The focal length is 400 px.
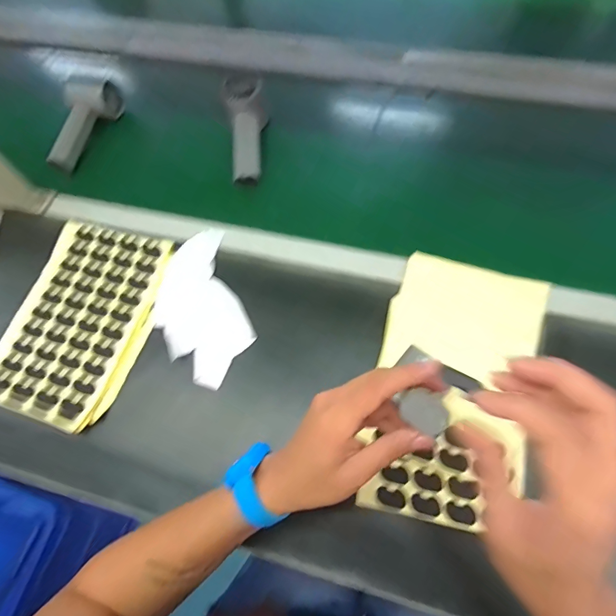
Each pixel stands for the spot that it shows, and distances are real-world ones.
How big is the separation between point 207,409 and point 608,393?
372mm

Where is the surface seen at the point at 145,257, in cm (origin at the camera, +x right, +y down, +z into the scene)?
(-20.0, -6.2, 51.0)

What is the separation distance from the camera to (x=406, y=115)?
661 mm

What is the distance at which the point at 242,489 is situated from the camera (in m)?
0.297

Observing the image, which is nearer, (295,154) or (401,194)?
(295,154)

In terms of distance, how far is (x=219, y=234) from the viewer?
515mm

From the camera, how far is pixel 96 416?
447mm

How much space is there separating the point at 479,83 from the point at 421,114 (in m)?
0.096

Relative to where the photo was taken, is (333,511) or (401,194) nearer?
(333,511)

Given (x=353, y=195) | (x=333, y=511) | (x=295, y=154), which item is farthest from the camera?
(x=353, y=195)

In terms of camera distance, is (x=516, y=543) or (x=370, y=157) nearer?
(x=516, y=543)

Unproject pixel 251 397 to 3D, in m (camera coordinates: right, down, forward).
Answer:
(-0.063, 0.100, 0.451)

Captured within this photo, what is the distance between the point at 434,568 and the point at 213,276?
1.281ft

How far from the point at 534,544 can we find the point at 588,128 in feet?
2.338

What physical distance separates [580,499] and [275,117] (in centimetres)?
59.5

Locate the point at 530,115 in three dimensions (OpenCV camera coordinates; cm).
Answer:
(37.0, -31.8, 65.5)

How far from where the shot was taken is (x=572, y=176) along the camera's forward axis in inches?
27.36

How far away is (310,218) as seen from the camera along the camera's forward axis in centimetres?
73.7

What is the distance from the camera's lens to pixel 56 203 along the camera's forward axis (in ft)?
1.911

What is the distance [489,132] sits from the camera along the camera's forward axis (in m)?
0.680

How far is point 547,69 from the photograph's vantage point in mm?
614

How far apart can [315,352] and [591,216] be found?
2.018 ft

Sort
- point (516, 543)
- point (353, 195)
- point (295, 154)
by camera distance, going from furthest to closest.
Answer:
point (353, 195)
point (295, 154)
point (516, 543)
